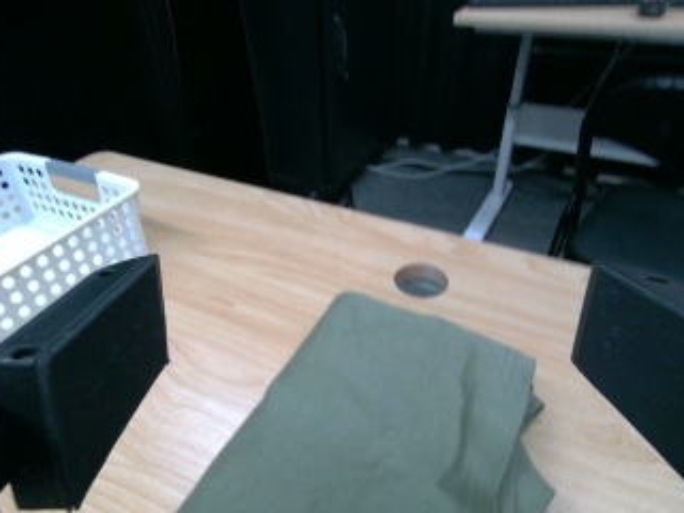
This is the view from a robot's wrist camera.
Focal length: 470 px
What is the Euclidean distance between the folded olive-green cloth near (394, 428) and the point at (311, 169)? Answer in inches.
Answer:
59.4 in.
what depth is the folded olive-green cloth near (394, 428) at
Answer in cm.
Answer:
27.8 cm.
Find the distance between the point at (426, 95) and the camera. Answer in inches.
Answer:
82.7 in.
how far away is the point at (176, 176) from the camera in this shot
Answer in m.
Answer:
0.634 m.
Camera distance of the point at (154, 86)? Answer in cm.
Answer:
144.1 cm.
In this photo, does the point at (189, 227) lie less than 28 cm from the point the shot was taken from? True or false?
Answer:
False.
